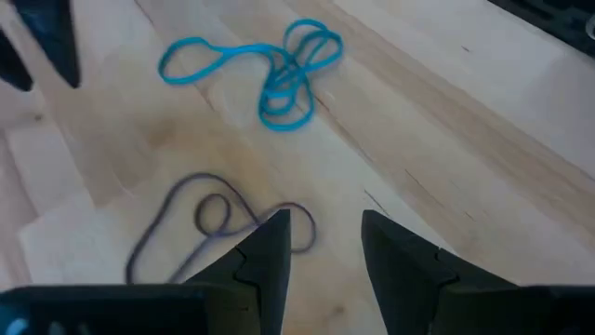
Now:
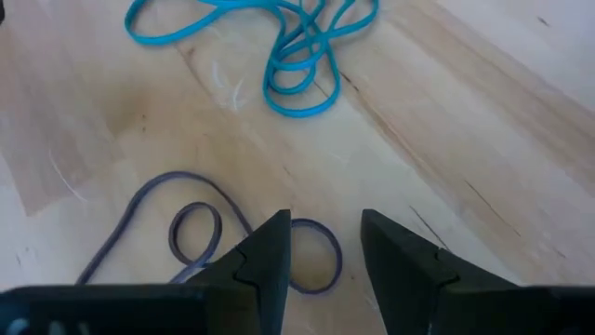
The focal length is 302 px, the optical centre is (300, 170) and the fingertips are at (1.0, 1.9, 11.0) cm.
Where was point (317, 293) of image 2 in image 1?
[300, 252]
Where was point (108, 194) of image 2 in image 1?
[150, 191]
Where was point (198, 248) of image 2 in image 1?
[214, 225]
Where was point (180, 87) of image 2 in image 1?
[198, 114]
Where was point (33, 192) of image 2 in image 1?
[100, 193]
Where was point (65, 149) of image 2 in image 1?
[119, 162]
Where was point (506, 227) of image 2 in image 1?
[433, 201]
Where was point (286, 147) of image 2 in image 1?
[276, 152]
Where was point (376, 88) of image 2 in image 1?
[341, 107]
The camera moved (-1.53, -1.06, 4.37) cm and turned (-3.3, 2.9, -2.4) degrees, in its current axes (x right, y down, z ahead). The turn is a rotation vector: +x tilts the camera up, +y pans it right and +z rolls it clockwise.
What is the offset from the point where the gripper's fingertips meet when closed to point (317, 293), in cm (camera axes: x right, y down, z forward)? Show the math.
Same point in image 1: (300, 252)
Lens distortion: small
Without the rotation = (300, 252) rotated by (3.3, -2.9, 2.4) degrees = (282, 233)
Shift in y = 233 - 293 = -60 px
Pixels from centre = 233 - 170 = 63 px
Depth = (focal length * move down - pixels from centre * move ahead) / shift = (302 * (-1.06) - 63 * 4.37) / (-60) = (-320.12 - 275.31) / (-60) = -595.43 / (-60) = 9.9 cm
Right of the camera = (x - centre x) * depth / focal length = (317 - 300) * 9.9 / 302 = 0.6 cm
Down from the camera = (y - centre y) * depth / focal length = (293 - 170) * 9.9 / 302 = 4.0 cm
From the fingertips = (right, down, depth) - fingertips = (0.6, 4.0, 9.9) - (1.0, 1.9, 11.0) = (-0.4, 2.1, -1.1) cm
Between the fingers? maybe
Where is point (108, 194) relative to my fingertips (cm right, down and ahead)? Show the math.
Same point in image 1: (150, 191)
Lens distortion: small
Without the rotation = (150, 191) rotated by (3.3, -2.9, 2.4) degrees = (130, 167)
Shift in y = 167 - 194 = -27 px
Pixels from centre = 167 - 170 = -3 px
Depth = (focal length * move down - pixels from centre * move ahead) / shift = (302 * (-1.06) - (-3) * 4.37) / (-27) = (-320.12 - (-13.11)) / (-27) = -307.01 / (-27) = 11.4 cm
Right of the camera = (x - centre x) * depth / focal length = (108 - 300) * 11.4 / 302 = -7.2 cm
Down from the camera = (y - centre y) * depth / focal length = (194 - 170) * 11.4 / 302 = 0.9 cm
From the fingertips = (right, down, depth) - fingertips = (-7.2, 0.9, 11.4) - (1.0, 1.9, 11.0) = (-8.2, -1.0, 0.4) cm
Between the fingers? no
